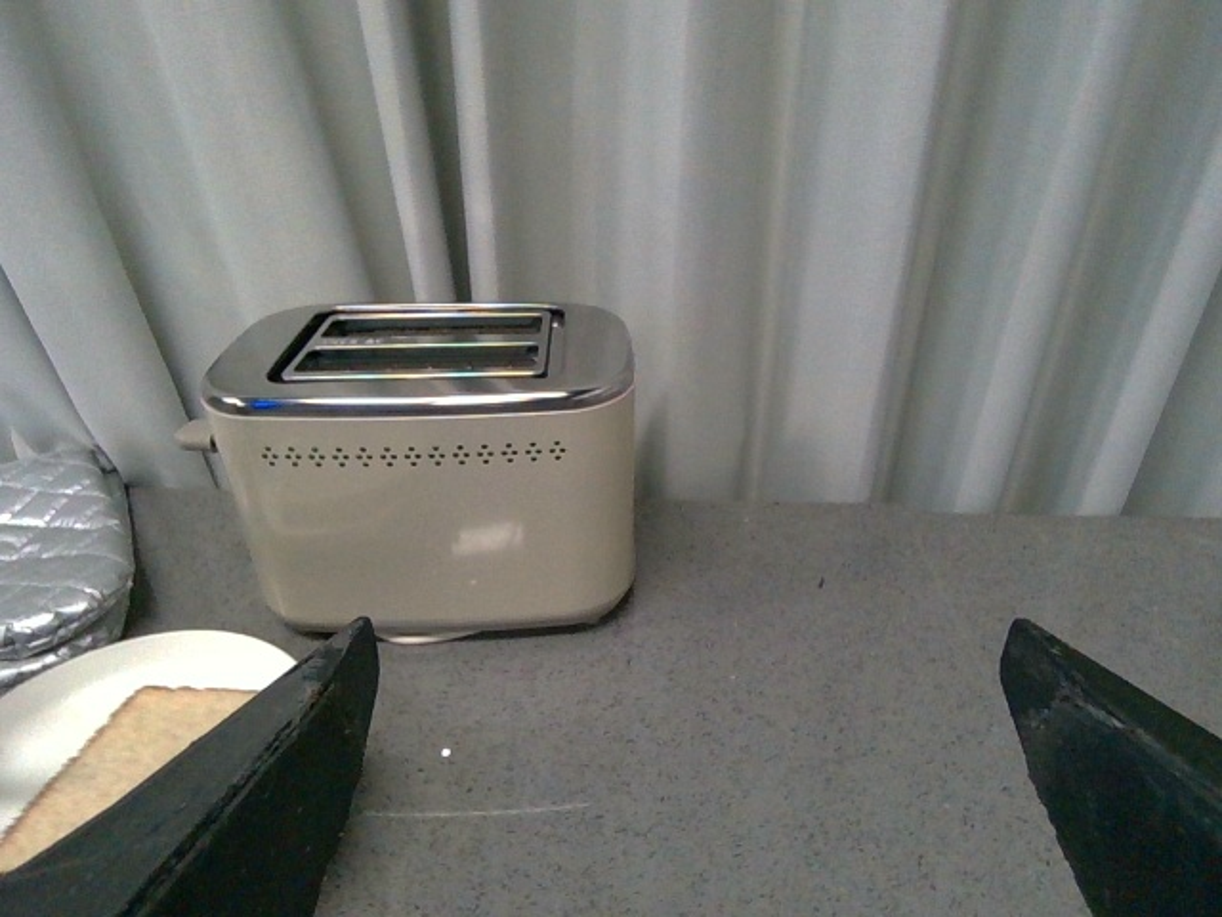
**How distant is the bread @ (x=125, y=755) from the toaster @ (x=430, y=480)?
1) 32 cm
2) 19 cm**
2

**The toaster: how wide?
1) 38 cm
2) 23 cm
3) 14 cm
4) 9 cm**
2

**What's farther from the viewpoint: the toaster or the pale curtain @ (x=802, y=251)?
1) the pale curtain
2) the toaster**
1

